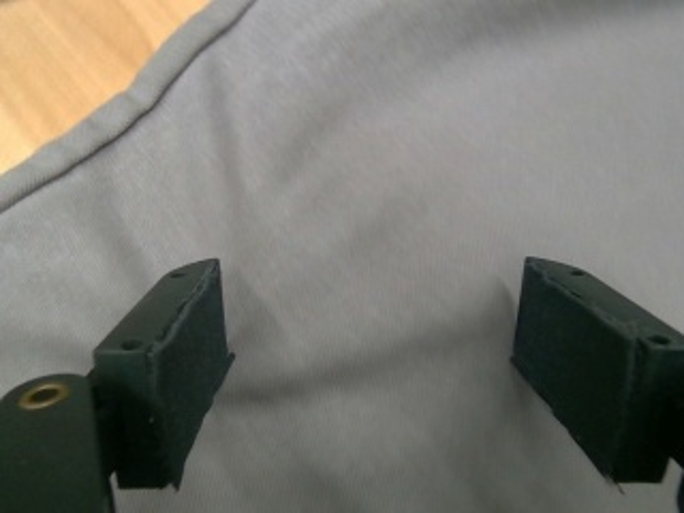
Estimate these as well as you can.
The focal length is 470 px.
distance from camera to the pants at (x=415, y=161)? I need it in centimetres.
15.4

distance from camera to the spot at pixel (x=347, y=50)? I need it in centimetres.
16.1

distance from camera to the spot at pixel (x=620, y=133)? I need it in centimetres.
15.7

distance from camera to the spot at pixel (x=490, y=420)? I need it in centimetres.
13.8

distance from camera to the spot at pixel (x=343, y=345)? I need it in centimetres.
13.9

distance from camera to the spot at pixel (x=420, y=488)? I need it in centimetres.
13.4

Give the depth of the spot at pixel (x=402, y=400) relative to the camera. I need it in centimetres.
13.9

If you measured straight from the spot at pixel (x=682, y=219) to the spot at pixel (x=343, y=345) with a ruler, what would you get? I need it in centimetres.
11.4

